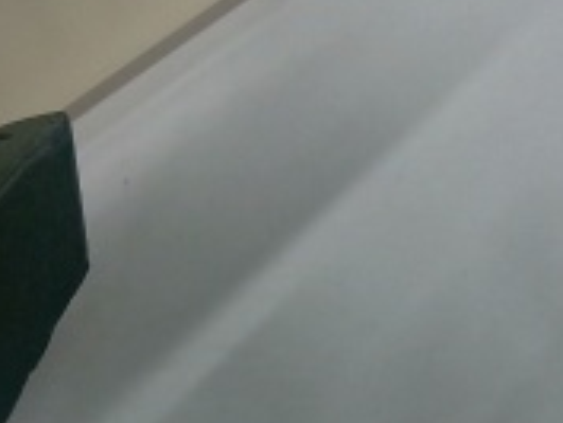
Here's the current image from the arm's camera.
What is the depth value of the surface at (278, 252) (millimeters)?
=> About 132 millimeters from the camera.
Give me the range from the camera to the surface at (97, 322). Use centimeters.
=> Around 12.6 centimeters.
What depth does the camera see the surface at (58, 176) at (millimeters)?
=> Depth: 95 millimeters.
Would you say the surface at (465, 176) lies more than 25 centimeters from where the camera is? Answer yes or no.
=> No.
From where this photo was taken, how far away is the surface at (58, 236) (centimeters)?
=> 9.5 centimeters, roughly.
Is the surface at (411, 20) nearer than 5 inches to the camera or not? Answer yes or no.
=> No.
